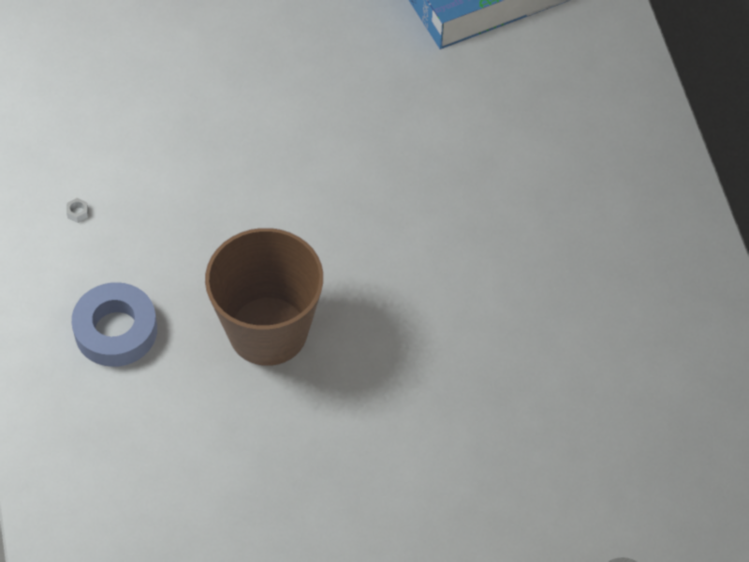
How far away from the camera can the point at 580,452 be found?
4.372 feet

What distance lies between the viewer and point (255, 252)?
1351 millimetres

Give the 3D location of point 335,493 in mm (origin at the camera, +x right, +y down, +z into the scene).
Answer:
(-28, 153, 1313)

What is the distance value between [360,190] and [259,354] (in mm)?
181

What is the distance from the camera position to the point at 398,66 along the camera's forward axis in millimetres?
1515

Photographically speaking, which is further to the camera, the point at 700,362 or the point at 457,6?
the point at 457,6

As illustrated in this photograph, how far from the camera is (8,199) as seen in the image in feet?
4.727

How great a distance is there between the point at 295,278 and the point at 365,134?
17.2cm

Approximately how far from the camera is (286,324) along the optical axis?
1295 mm

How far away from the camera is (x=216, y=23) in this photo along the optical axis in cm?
153.6

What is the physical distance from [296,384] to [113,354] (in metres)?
0.137

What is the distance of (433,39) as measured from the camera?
60.20 inches

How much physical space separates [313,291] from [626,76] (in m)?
0.356

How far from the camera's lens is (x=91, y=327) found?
135.9 centimetres

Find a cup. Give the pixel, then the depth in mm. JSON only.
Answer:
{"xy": [265, 292], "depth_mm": 1388}

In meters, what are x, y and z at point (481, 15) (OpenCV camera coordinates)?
(0.090, -0.222, 1.515)

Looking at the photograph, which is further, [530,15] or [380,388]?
[530,15]

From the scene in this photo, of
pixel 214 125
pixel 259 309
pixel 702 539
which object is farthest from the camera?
pixel 214 125
